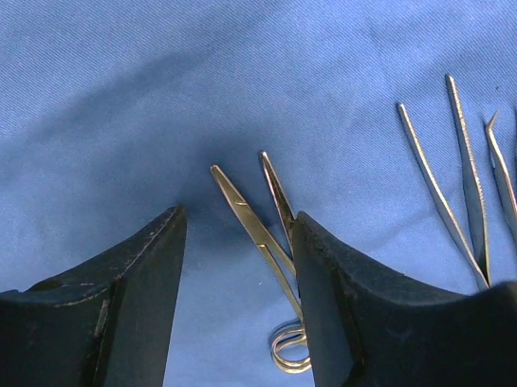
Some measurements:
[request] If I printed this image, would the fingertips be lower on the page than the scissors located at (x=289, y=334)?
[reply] no
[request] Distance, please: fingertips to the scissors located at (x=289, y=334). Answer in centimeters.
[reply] 8.6cm
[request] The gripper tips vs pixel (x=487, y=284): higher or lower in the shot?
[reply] higher
